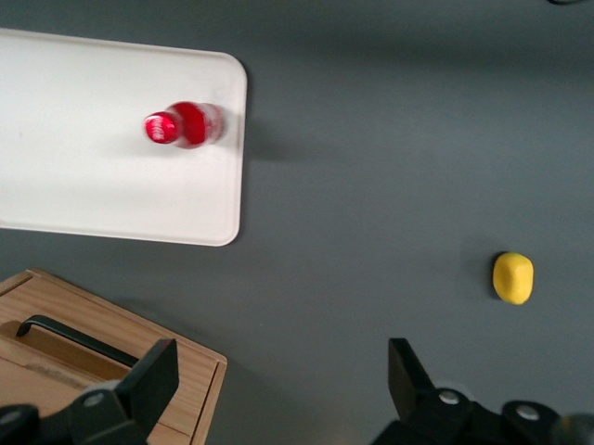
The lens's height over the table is 51.6cm.
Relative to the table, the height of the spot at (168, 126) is 18.3cm.
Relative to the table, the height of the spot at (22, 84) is 0.0cm.
